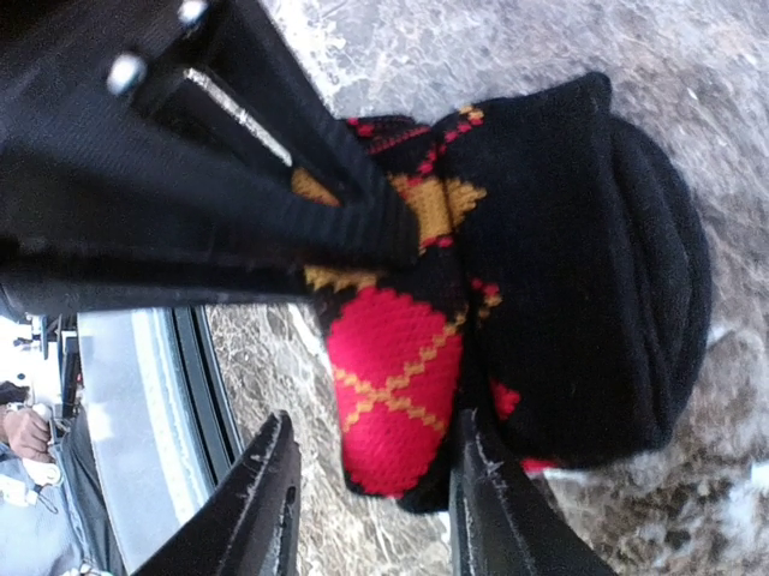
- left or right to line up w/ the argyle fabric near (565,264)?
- Right
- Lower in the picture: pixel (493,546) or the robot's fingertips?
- Pixel (493,546)
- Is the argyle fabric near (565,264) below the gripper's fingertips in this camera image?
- No
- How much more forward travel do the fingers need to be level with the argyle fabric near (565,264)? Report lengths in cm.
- Approximately 1.1cm
